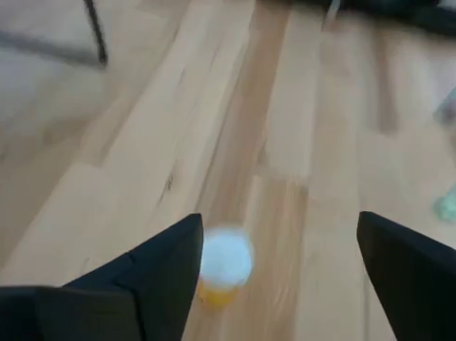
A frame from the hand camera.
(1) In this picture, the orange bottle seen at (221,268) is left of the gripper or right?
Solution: left
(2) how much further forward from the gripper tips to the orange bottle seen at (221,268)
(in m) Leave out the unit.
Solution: 0.016
